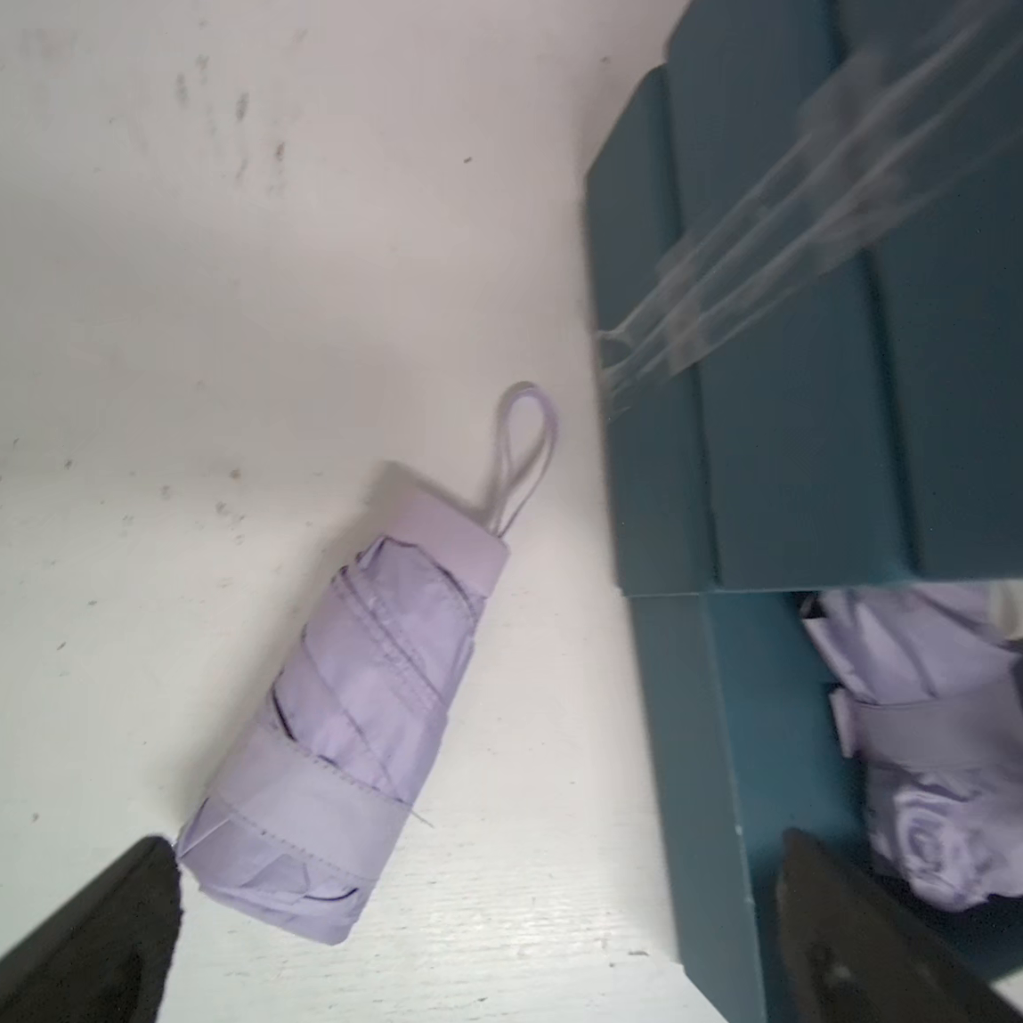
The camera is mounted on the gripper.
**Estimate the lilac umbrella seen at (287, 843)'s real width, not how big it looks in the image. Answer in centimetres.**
6.4 cm or so.

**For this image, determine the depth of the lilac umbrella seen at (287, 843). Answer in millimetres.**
Roughly 210 mm.

